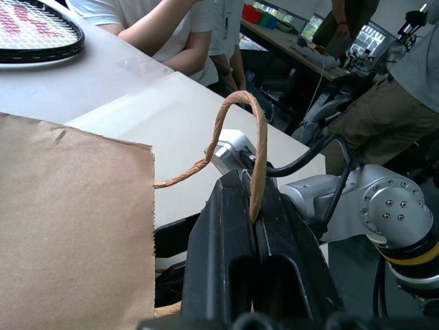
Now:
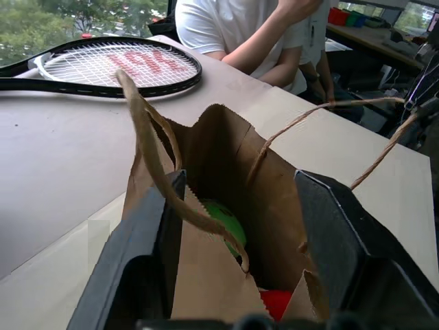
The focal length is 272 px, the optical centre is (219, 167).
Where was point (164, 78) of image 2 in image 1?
[23, 41]
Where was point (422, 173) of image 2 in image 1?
[318, 172]
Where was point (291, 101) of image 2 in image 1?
[193, 89]
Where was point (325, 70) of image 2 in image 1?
[238, 65]
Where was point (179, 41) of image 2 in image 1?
[65, 5]
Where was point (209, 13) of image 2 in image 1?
out of view
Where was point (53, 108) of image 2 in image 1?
out of view
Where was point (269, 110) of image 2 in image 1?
[166, 96]
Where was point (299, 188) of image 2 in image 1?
on the gripper
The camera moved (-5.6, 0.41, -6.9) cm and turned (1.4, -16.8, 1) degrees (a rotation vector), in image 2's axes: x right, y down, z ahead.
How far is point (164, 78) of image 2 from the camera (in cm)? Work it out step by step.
Same point in image 1: (23, 41)
Lens distortion: too large to triangulate
Depth by eye: about 51.9 cm
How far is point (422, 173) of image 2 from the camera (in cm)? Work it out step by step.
Same point in image 1: (318, 172)
Lens distortion: small
With the camera's turn undone = (318, 172) rotated by (-1.4, 16.8, -1) degrees = (423, 177)
Disparity in y = 177 - 173 = 4 px, too small to triangulate
Depth by eye: about 49.8 cm
